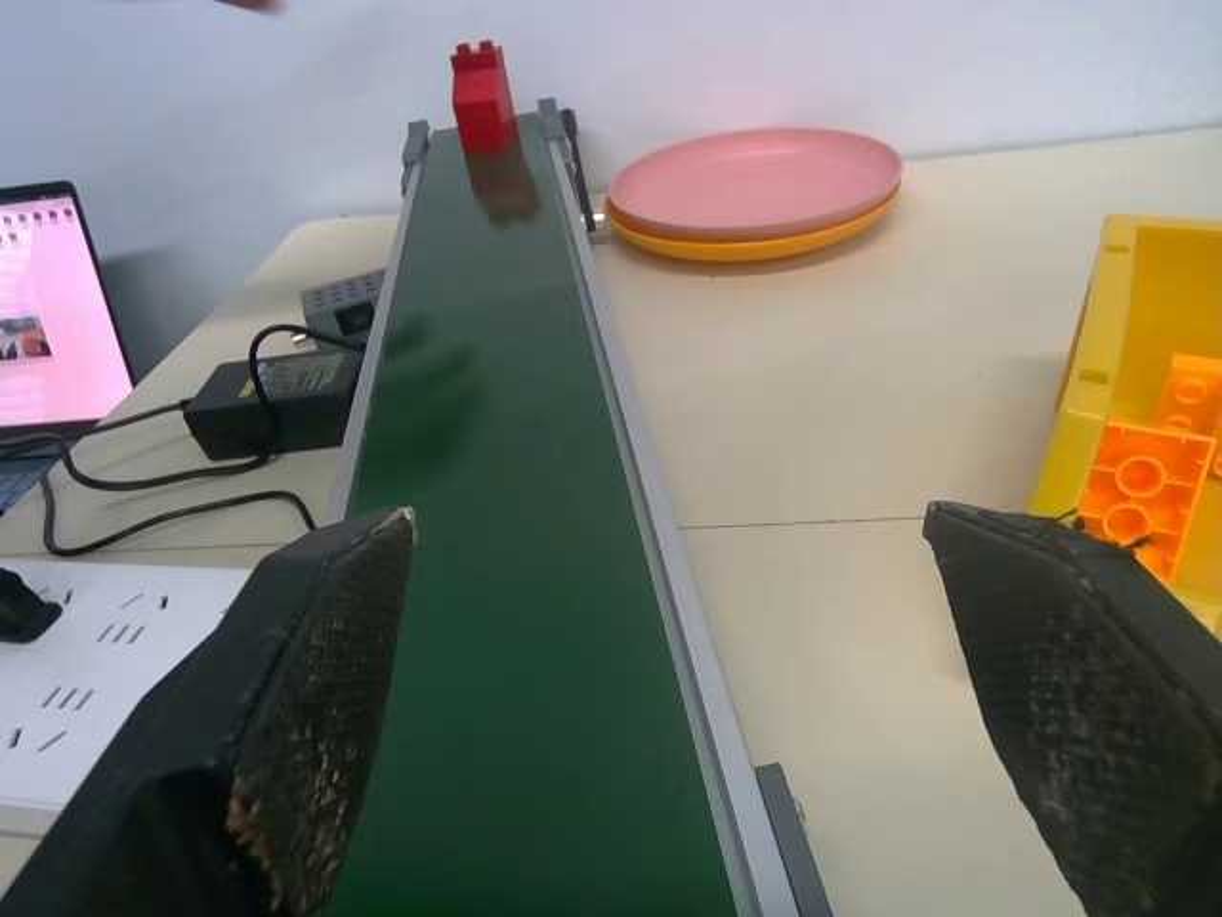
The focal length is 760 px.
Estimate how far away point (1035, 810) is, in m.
0.08
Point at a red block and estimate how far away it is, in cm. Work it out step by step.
Position in the image: (485, 115)
Edges: (452, 102), (509, 91)
Span in the image = √((509 − 452)² + (102 − 91)²) = 58 px
Physical span ≈ 4.0 cm
Distance from the camera = focal length × physical span / span in the image = 760 × 4.0 / 58 = 52.4 cm
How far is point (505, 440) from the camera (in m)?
0.25
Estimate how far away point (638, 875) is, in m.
0.13
